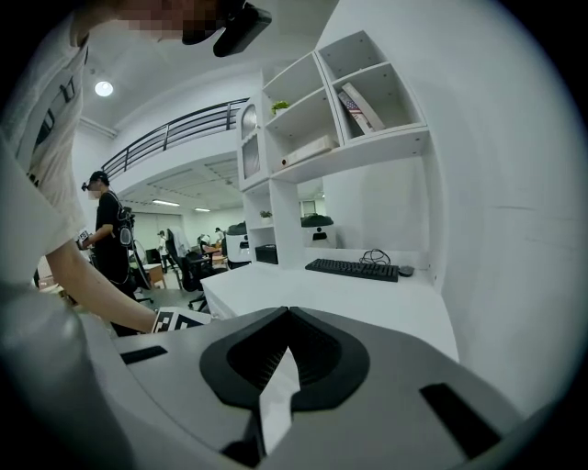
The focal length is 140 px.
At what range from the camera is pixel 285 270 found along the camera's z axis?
74.5cm

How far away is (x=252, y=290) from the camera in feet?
1.806

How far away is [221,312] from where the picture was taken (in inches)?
20.19

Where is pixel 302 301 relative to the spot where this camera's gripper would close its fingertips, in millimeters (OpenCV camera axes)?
(40, 156, 330)

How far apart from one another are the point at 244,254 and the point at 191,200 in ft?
12.753

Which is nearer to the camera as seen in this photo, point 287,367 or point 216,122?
point 287,367

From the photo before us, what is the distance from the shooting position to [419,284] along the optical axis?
14.82 inches

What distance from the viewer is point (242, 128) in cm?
76.4

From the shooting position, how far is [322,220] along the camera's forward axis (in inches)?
59.39

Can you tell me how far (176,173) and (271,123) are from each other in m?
2.930

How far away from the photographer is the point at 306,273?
2.223 feet

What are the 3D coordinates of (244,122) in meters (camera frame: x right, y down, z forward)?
(-0.316, -0.766, 0.735)

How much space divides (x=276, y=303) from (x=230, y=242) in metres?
1.120

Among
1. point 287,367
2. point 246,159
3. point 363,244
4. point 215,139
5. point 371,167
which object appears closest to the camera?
point 287,367

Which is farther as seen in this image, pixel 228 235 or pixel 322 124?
pixel 228 235

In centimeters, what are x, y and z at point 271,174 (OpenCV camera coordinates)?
(-10.9, -32.7, 67.5)

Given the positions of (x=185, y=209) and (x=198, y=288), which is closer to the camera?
(x=198, y=288)

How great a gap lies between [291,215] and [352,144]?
485mm

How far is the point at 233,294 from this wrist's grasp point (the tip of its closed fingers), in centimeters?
51.6

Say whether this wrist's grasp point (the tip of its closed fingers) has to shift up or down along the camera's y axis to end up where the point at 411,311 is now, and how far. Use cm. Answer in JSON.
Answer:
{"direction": "down", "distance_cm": 14.0}

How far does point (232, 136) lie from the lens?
77.06 inches

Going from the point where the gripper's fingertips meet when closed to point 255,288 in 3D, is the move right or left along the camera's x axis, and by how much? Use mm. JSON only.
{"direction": "left", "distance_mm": 150}

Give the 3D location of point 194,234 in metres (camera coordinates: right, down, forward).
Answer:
(-3.384, -0.133, 4.211)

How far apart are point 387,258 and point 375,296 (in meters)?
0.276

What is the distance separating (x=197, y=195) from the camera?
3779mm

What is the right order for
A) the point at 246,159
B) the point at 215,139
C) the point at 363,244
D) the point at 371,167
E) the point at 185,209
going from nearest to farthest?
1. the point at 246,159
2. the point at 371,167
3. the point at 363,244
4. the point at 215,139
5. the point at 185,209

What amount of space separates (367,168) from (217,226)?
4891mm
